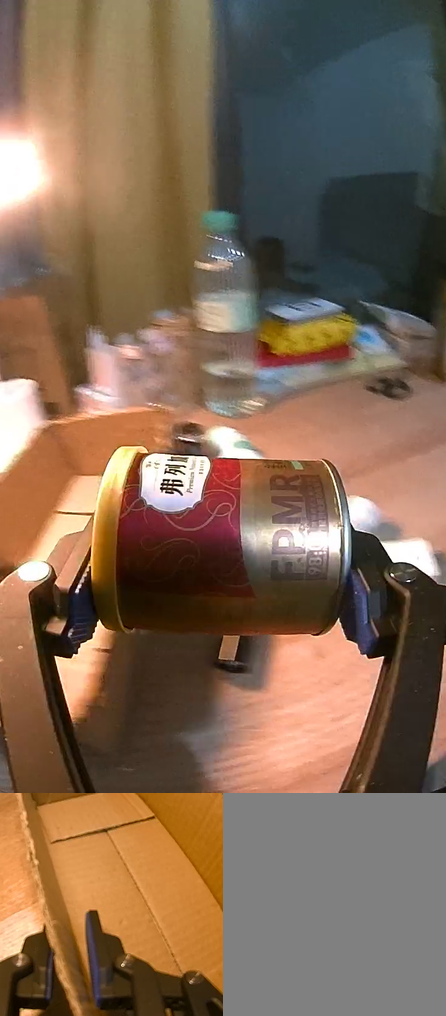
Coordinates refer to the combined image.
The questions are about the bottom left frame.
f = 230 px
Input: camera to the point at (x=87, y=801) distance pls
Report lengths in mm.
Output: Approximately 201 mm
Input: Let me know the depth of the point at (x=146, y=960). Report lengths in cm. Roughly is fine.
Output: Approximately 14 cm
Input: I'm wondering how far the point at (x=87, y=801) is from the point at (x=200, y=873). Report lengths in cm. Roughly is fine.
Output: Approximately 12 cm
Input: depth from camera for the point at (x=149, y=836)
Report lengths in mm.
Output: Approximately 189 mm
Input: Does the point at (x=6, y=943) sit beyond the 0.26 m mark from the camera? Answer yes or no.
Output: No
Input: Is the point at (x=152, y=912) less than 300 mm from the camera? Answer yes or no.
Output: Yes
